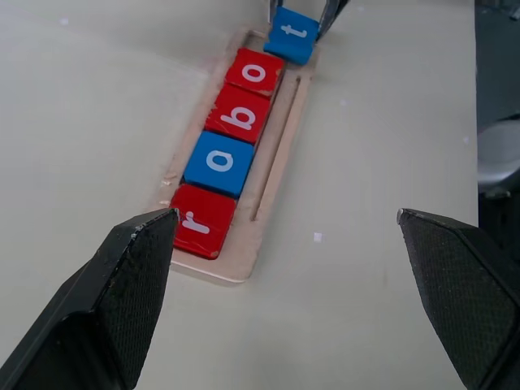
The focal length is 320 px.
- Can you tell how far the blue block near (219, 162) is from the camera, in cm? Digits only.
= 17.3
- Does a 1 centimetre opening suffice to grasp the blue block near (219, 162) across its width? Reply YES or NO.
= NO
